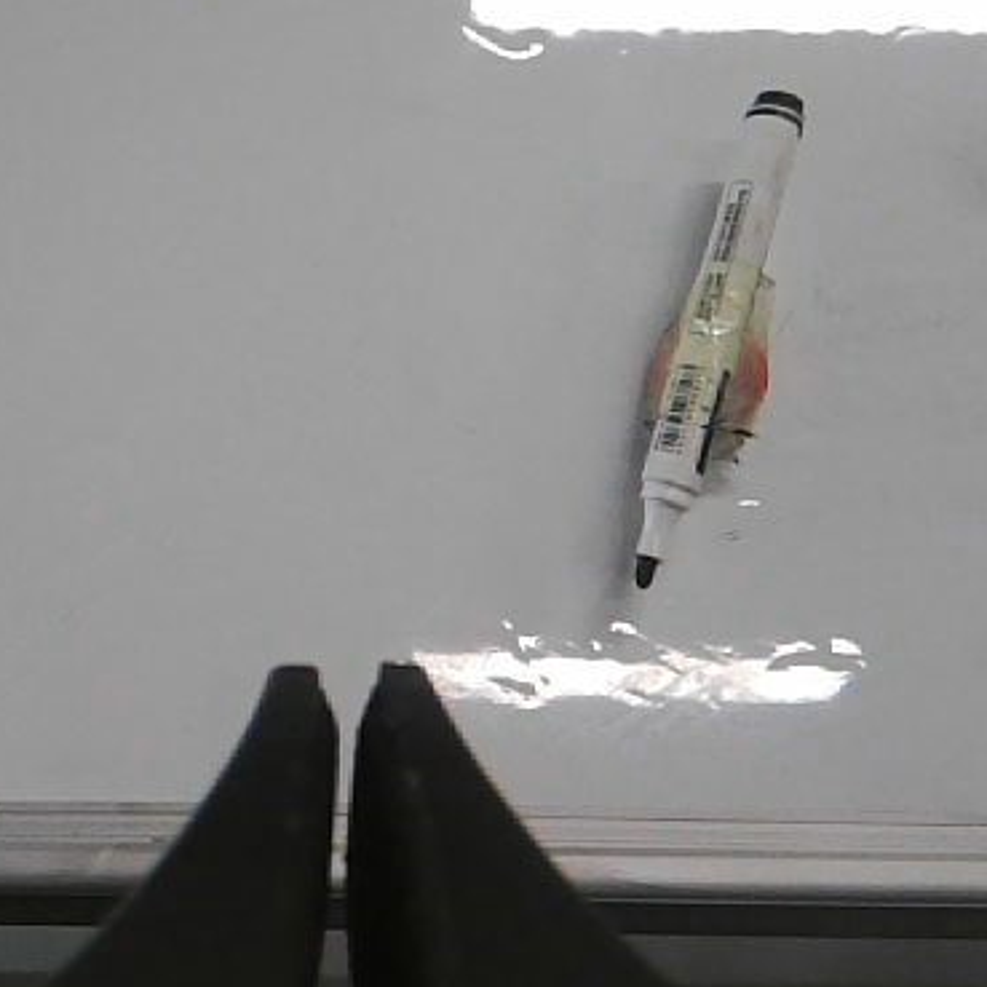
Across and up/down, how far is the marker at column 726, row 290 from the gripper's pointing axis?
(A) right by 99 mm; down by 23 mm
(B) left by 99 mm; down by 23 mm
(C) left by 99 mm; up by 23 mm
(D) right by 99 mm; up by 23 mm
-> A
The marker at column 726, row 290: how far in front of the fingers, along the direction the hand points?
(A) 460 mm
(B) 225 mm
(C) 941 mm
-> B
